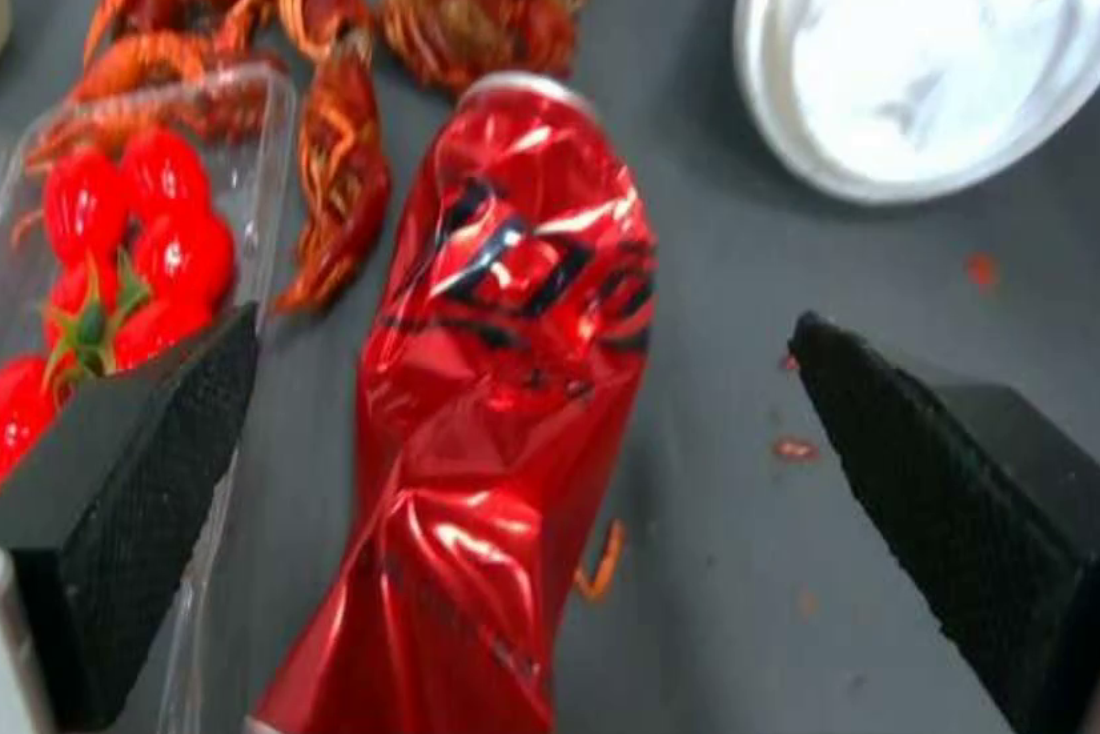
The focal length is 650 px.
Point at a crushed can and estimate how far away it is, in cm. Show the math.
Pixel: (494, 400)
Opposite edges: (357, 394), (612, 470)
Apparent size = sqrt((612 - 357)**2 + (470 - 394)**2) = 266 px
Actual size ~ 6.1 cm
Distance = focal length * actual size / apparent size = 650 * 6.1 / 266 = 14.9 cm
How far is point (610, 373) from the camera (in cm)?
15.0
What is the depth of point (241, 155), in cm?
23.3
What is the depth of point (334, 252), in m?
0.203
